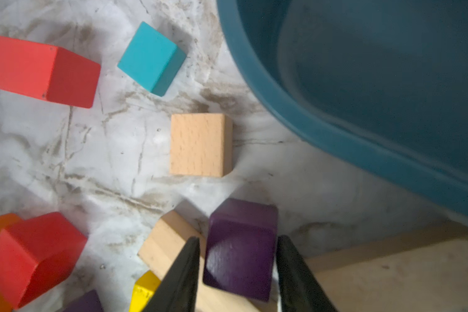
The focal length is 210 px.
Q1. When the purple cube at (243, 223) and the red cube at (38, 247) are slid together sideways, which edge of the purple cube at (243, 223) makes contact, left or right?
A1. left

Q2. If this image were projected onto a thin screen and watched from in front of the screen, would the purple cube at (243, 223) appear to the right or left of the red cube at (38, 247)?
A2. right

